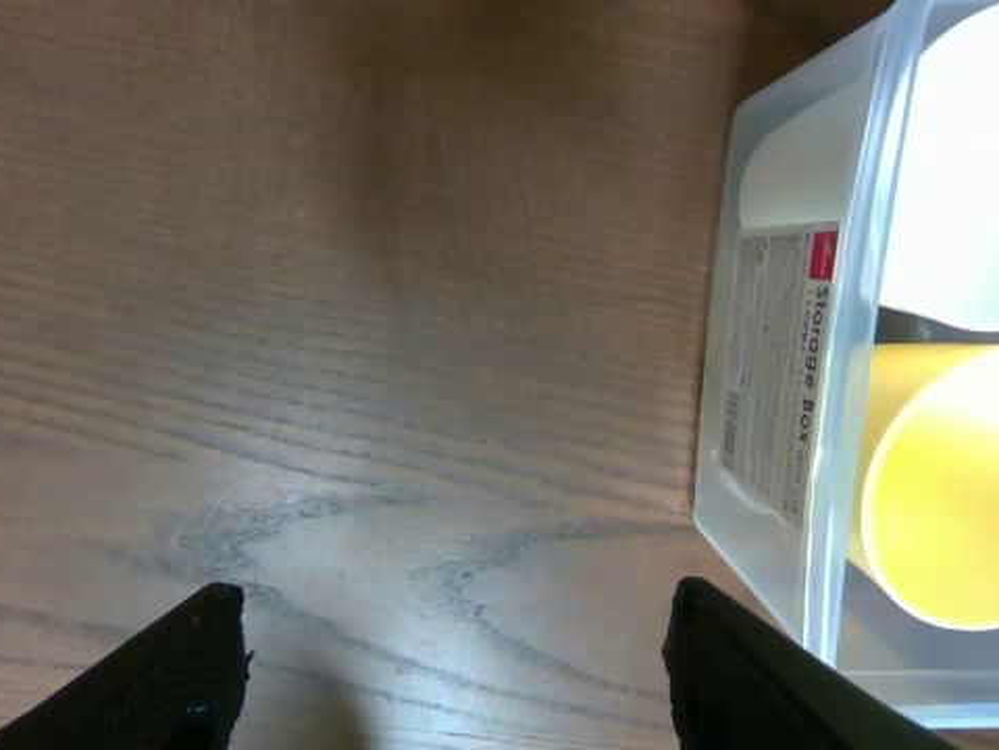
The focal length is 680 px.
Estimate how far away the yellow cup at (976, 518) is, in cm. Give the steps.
True size: about 7.8 cm
Edge pixels: (976, 346), (976, 630)
Apparent size = 630 - 346 = 284 px
Depth = focal length * true size / apparent size = 680 * 7.8 / 284 = 18.7 cm
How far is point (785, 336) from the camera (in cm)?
19.8
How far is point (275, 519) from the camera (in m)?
0.25
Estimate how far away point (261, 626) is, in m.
0.26
